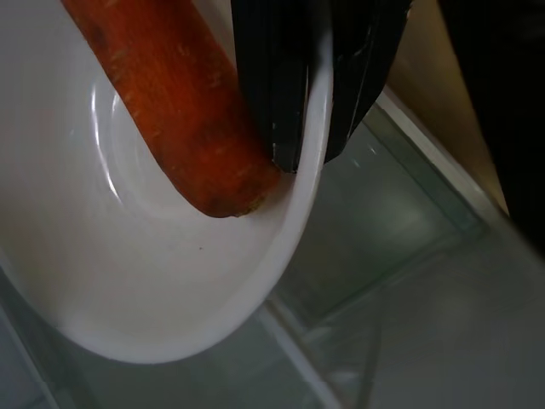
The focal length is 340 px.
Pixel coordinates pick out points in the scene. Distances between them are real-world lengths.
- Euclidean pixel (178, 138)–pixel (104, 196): 3.7 in
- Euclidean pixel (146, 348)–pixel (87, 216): 3.1 in
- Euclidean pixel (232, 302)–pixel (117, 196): 4.1 in
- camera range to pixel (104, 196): 6.5 in
